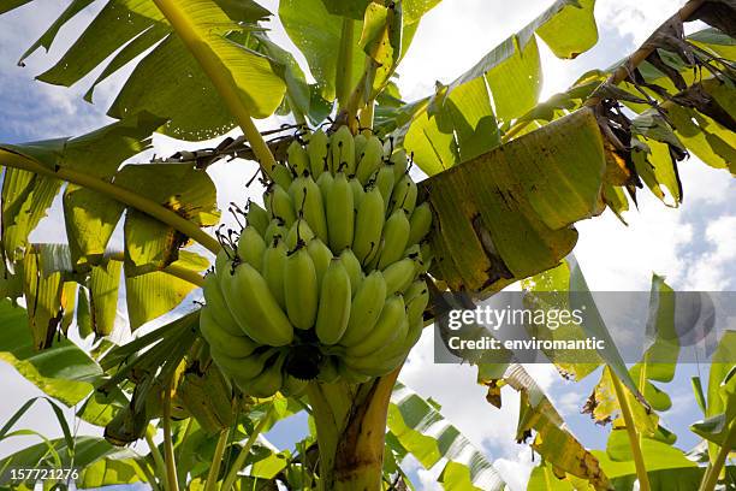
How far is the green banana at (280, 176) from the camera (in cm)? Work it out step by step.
Edge pixels: (272, 168), (292, 180)
Actual span ≈ 5.4 cm
Span in the image = sqrt((292 - 272)^2 + (180 - 168)^2) = 23 px
Focal length ≈ 680 px
Depth = focal length * actual span / span in the image = 680 * 5.4 / 23 = 159.7 cm
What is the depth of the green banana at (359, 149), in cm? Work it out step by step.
Edge pixels: (356, 135), (358, 161)
Actual span ≈ 6.2 cm
Span in the image = sqrt((358 - 356)^2 + (161 - 135)^2) = 26 px
Depth = focal length * actual span / span in the image = 680 * 6.2 / 26 = 162.2 cm
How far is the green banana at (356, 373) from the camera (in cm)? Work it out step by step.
Edge pixels: (338, 365), (368, 380)
Actual span ≈ 6.8 cm
Span in the image = sqrt((368 - 338)^2 + (380 - 365)^2) = 34 px
Depth = focal length * actual span / span in the image = 680 * 6.8 / 34 = 136.0 cm
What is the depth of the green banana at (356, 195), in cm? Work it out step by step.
Edge pixels: (352, 178), (358, 209)
Actual span ≈ 6.6 cm
Span in the image = sqrt((358 - 352)^2 + (209 - 178)^2) = 32 px
Depth = focal length * actual span / span in the image = 680 * 6.6 / 32 = 140.2 cm
